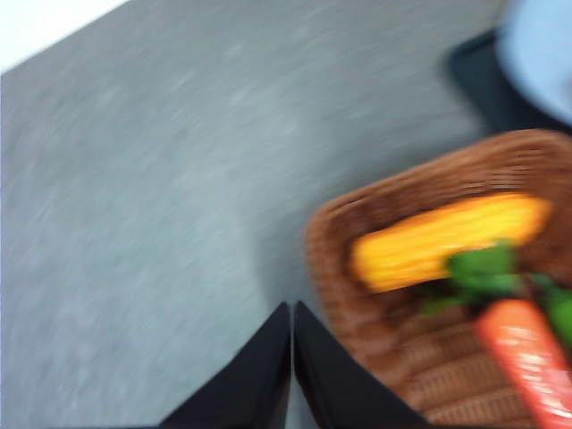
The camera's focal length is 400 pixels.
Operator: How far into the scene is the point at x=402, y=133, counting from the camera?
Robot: About 38.4 cm.
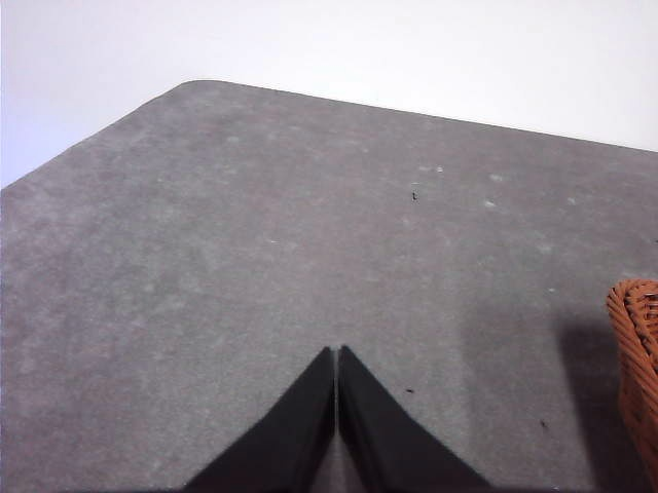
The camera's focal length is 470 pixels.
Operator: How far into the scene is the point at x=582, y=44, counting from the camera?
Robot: About 64.3 cm.
